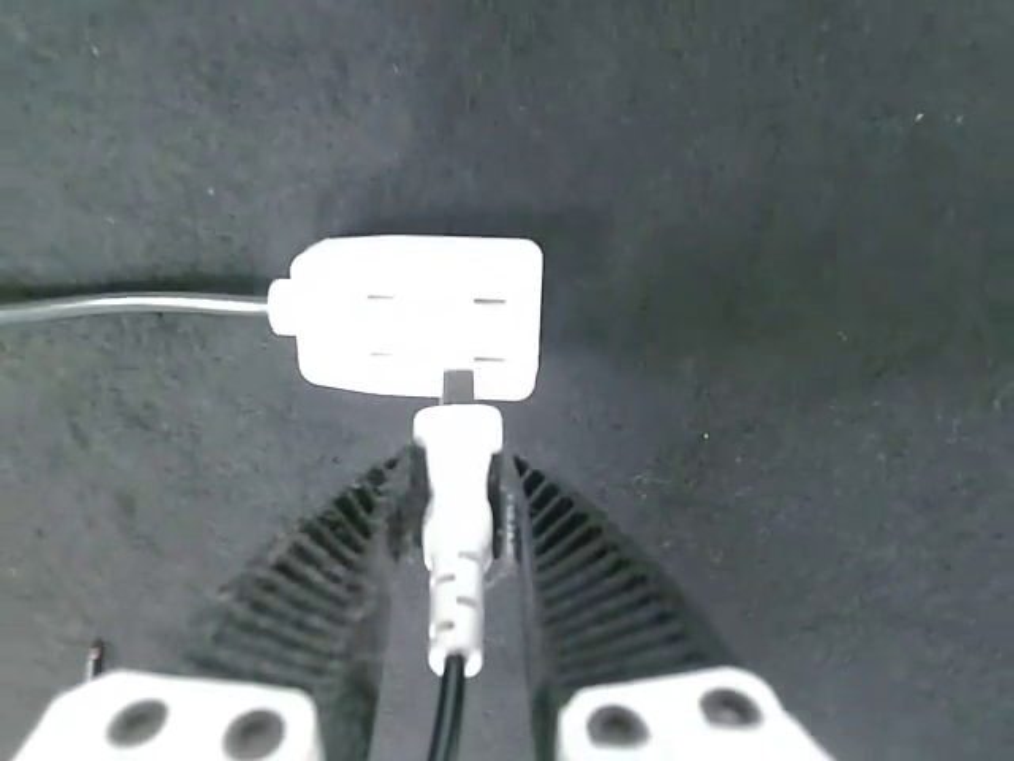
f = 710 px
How long does the white outlet socket located at (415, 311) measure from end to end, in inches? A rough figure will do.
=> 2 inches.
Could a parallel gripper set to 3.1 inches close around the white outlet socket located at (415, 311)?
=> Yes.
Which is more close to camera, the white plug located at (461, 508) or the white outlet socket located at (415, 311)?
=> The white plug.
